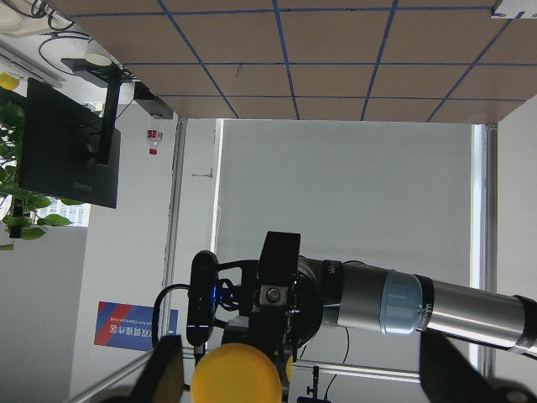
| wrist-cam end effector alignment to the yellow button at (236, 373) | left by 1 inch and down by 0 inches |
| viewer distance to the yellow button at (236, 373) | 6 inches |
